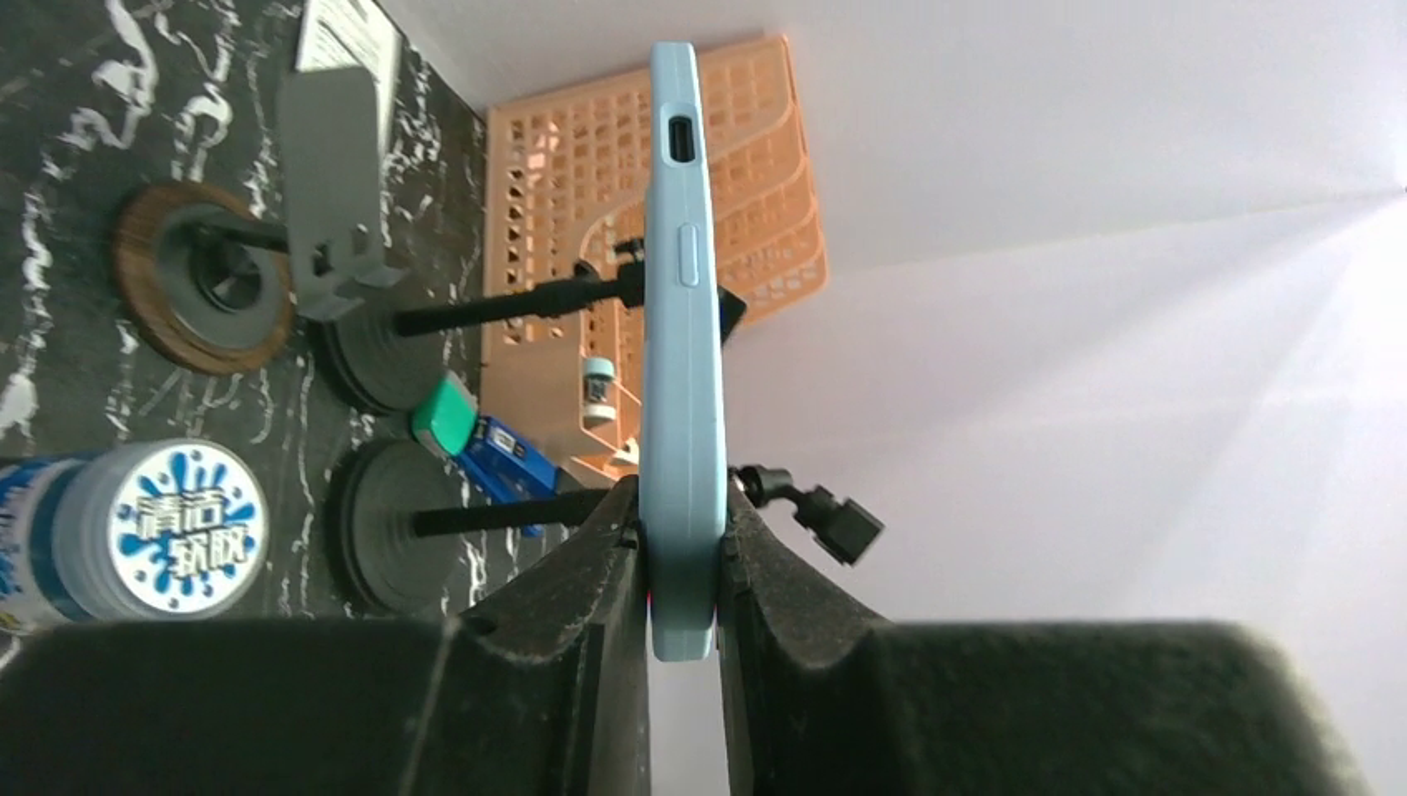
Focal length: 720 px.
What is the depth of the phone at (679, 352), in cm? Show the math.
Physical size ≈ 1.3 cm
Endpoints: (646, 352), (719, 352)
Size in the image = 719 − 646 = 73 px
Distance from the camera = focal length × physical size / size in the image = 720 × 1.3 / 73 = 12.8 cm
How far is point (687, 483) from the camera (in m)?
0.115
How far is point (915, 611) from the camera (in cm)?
85.3
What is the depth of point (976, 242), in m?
0.935
